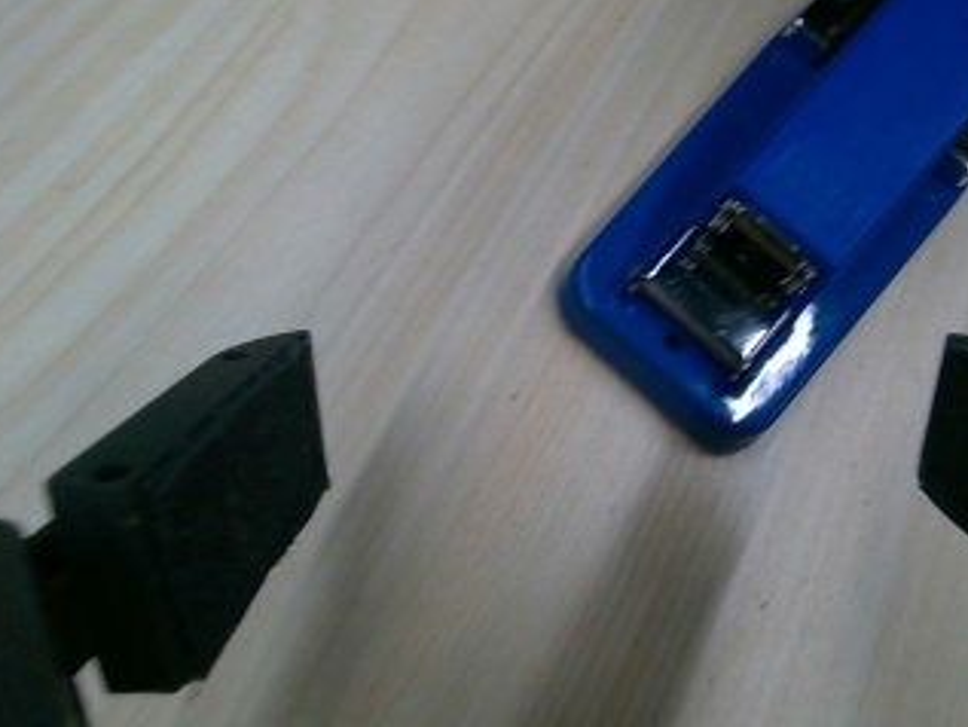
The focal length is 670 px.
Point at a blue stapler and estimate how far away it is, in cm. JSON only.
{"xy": [829, 190], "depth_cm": 11.9}
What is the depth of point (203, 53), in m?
0.134
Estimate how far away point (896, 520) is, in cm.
13.2
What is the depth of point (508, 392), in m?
0.125
